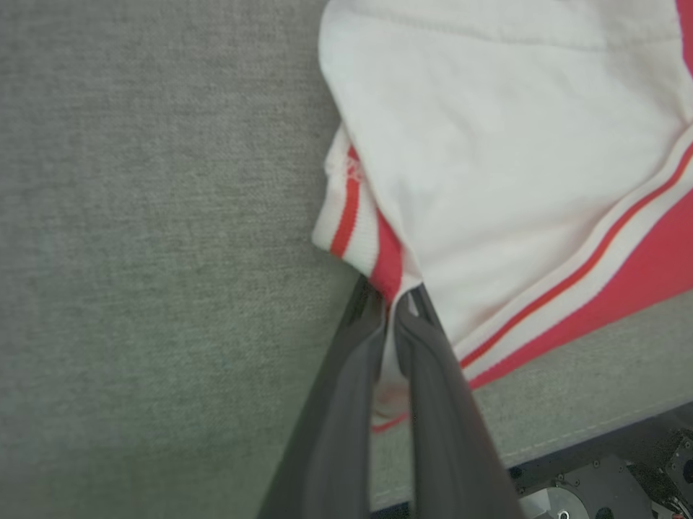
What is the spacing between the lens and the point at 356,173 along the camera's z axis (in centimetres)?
9.5

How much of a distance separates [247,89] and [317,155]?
0.087 ft

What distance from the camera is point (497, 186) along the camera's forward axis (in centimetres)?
10.7

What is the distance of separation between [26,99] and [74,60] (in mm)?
16

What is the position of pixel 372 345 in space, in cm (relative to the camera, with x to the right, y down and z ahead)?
(0.5, 1.8, 7.4)

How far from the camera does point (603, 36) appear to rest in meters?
0.112

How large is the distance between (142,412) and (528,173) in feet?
0.445

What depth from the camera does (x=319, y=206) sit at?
0.103 meters

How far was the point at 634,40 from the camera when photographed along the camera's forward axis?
112mm

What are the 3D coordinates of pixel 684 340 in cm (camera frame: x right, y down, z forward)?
(13.6, 3.3, 12.8)

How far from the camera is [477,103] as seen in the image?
0.106m

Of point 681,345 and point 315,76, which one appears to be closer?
point 315,76

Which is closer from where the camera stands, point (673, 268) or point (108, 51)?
point (108, 51)

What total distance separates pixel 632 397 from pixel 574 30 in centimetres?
13.9

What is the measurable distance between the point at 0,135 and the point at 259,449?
0.110 m

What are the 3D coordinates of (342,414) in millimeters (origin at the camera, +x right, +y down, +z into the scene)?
(-1, 27, 63)

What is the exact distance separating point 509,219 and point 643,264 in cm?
5.7

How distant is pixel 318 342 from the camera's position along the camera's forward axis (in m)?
0.106

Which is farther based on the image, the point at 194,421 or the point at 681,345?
the point at 681,345

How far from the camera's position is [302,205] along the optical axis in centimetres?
10.2

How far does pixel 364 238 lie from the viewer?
92 mm
